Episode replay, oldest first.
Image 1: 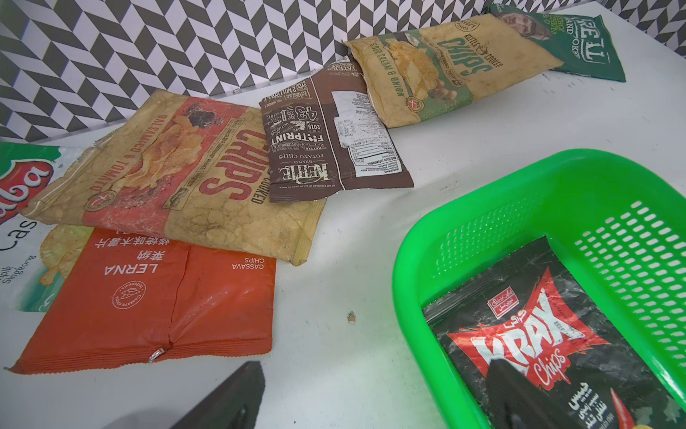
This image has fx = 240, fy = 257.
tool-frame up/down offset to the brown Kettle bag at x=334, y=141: 4.2 centimetres up
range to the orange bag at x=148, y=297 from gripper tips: 23.2 centimetres
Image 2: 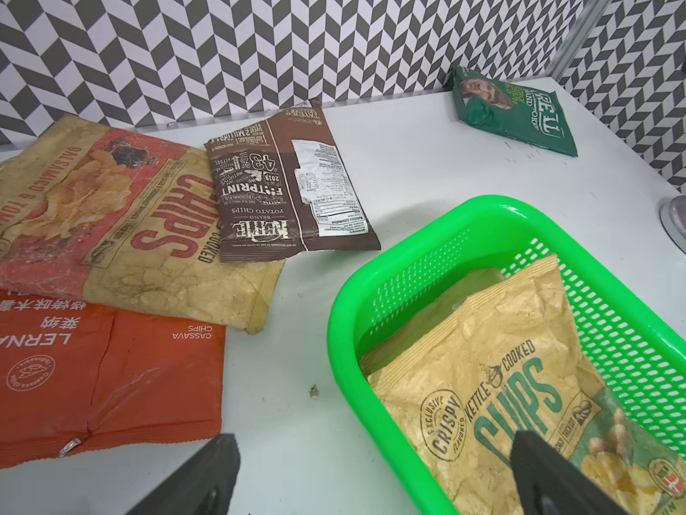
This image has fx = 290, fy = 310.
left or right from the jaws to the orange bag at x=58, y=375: left
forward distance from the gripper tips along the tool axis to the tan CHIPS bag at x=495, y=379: 12.4 centimetres
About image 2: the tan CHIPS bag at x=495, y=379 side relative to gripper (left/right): right
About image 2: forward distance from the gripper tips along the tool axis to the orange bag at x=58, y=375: 9.6 centimetres
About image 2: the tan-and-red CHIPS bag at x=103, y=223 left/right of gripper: left
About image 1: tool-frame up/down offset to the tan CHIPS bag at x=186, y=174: 1.7 centimetres up
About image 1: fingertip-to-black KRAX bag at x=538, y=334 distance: 22.7 centimetres
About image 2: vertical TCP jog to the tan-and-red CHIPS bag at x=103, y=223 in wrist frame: 0.6 centimetres up
